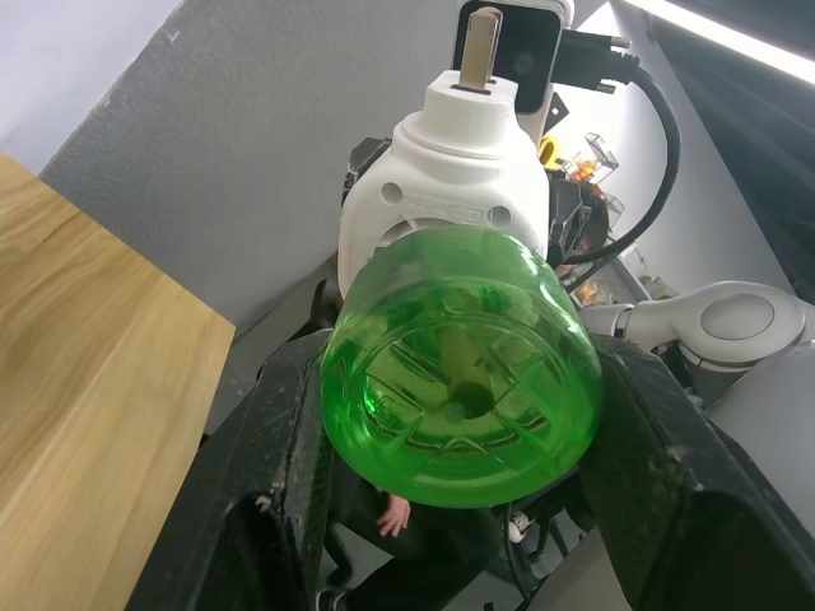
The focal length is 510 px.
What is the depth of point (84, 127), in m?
0.667
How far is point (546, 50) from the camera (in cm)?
19.6
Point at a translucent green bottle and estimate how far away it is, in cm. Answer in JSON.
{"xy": [460, 372], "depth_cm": 7.8}
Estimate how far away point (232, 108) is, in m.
0.699
